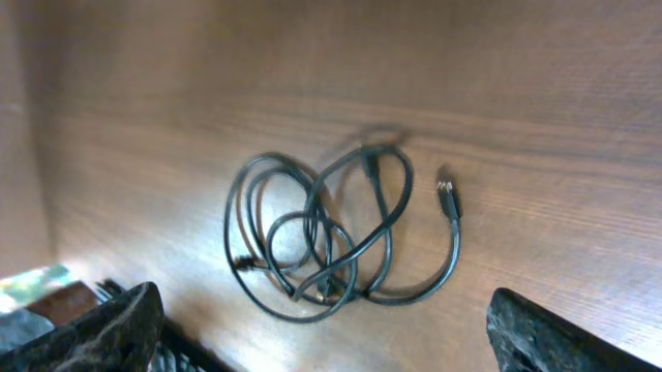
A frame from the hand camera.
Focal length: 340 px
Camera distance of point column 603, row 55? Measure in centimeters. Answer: 17.6 cm.
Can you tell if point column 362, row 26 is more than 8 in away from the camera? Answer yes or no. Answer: Yes.
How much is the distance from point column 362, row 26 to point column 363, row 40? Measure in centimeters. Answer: 1.1 cm.
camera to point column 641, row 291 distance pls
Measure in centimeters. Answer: 18.3 cm.
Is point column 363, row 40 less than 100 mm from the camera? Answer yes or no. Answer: No.
